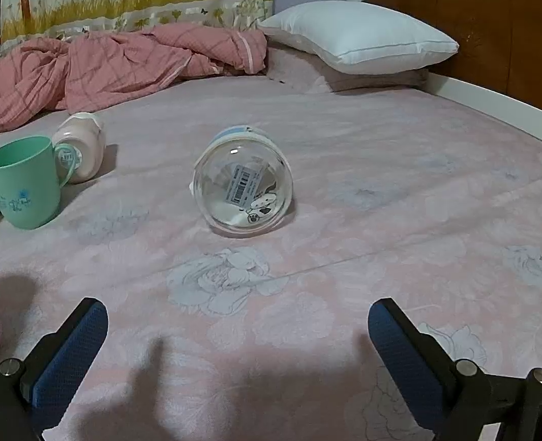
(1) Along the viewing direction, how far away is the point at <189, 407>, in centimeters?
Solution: Approximately 12.2cm
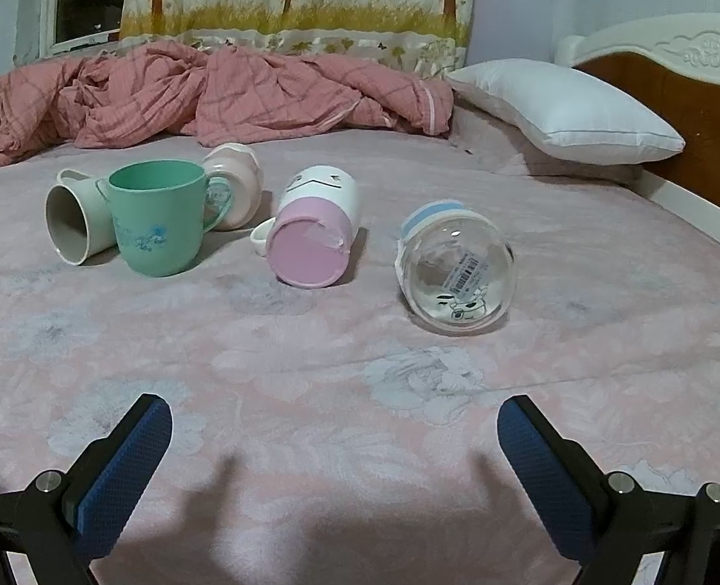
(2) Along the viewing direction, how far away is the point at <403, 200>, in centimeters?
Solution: Approximately 52.3cm
